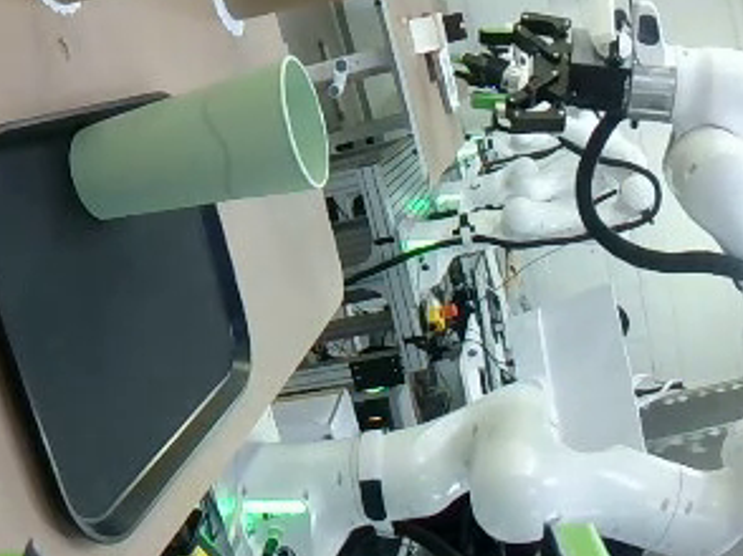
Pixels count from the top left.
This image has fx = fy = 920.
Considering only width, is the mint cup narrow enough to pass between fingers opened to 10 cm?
yes
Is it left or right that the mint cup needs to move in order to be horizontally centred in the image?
right
